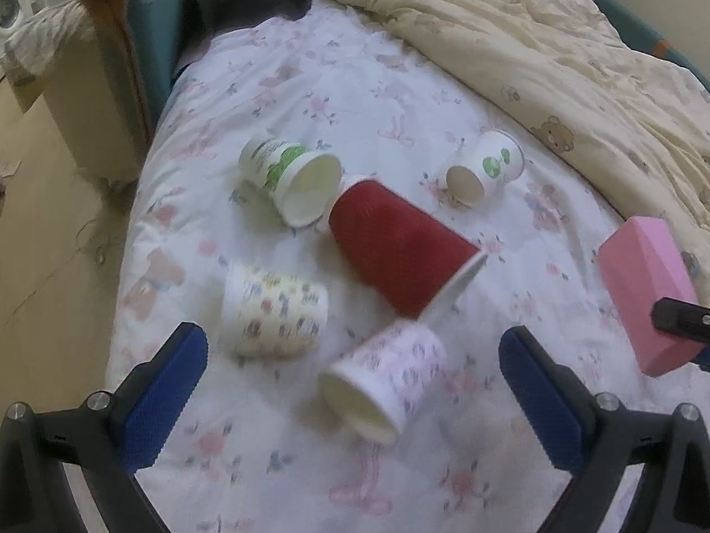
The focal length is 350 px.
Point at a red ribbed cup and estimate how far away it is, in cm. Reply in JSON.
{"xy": [420, 264], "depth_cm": 23.9}
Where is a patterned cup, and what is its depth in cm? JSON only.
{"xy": [273, 315], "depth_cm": 21.2}
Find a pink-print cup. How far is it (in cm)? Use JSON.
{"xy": [376, 386], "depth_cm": 18.7}
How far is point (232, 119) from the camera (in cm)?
36.8
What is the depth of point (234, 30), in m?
0.484
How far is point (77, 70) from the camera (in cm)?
44.9
